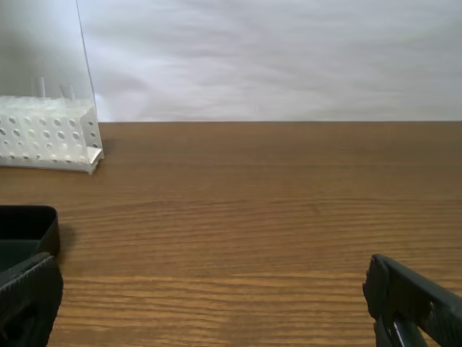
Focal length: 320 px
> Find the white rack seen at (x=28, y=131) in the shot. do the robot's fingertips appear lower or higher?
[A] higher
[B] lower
[B]
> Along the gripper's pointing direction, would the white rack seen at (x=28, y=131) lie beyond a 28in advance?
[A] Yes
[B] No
[B]
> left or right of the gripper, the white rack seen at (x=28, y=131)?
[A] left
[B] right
[A]
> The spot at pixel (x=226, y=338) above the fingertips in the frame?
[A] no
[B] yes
[A]
